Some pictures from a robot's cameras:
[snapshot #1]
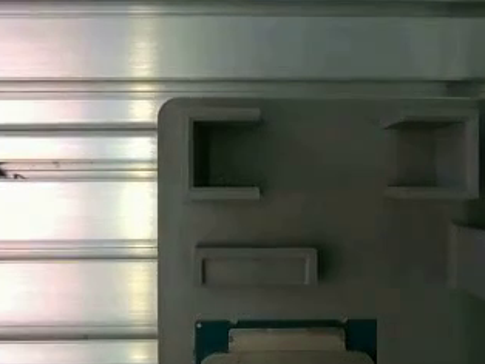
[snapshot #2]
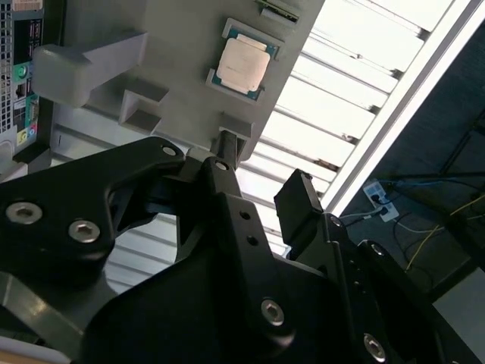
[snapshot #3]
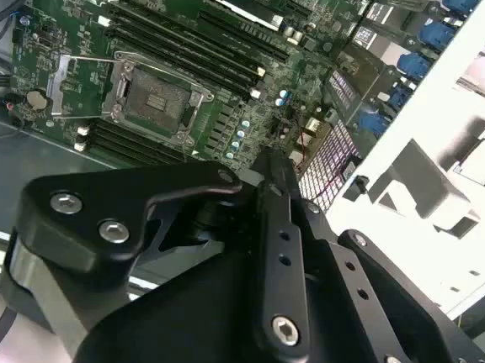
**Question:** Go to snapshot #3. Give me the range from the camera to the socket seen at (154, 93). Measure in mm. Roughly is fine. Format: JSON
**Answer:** {"value_mm": 340}

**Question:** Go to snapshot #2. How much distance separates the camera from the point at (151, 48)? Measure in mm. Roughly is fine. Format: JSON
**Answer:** {"value_mm": 290}

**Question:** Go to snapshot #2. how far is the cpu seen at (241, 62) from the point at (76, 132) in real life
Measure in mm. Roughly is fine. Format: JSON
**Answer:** {"value_mm": 209}

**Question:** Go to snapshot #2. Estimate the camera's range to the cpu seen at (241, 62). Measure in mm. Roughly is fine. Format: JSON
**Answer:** {"value_mm": 280}

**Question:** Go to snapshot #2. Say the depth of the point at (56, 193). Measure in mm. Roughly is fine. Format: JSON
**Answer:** {"value_mm": 70}

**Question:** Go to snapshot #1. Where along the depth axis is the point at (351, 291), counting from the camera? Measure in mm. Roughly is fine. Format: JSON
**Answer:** {"value_mm": 296}

